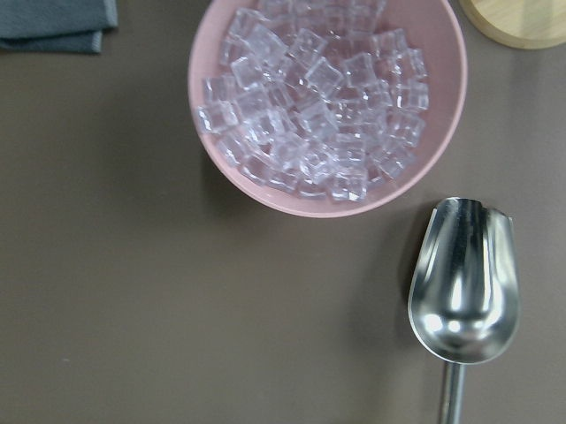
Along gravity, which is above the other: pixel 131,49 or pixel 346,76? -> pixel 346,76
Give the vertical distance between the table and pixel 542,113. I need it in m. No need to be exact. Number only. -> 0.00
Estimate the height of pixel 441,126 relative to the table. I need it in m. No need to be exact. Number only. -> 0.07
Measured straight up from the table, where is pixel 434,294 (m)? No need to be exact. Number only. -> 0.04
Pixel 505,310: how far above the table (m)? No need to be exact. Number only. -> 0.03
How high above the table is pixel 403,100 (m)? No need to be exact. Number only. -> 0.04
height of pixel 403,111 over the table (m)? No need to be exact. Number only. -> 0.04
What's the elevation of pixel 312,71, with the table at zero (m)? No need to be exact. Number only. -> 0.03
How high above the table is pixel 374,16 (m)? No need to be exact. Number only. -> 0.04
